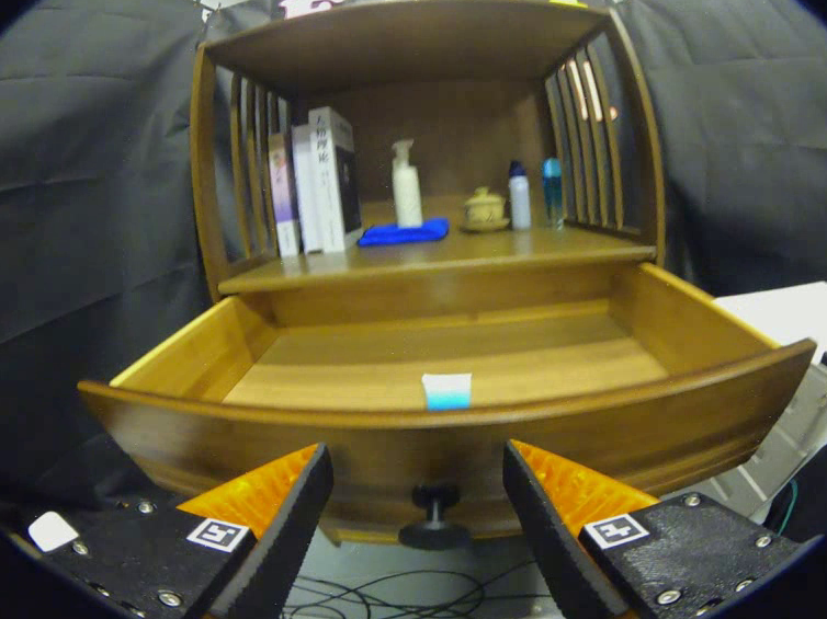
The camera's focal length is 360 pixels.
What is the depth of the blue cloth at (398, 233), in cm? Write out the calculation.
Actual size ≈ 14.1 cm
Opposite edges: (360, 238), (447, 228)
Size in the image = √((447 - 360)² + (238 - 228)²) = 88 px
Distance = focal length × actual size / size in the image = 360 × 14.1 / 88 = 57.7 cm
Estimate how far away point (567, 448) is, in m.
0.137
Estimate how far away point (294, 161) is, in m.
0.513
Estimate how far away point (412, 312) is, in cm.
48.7
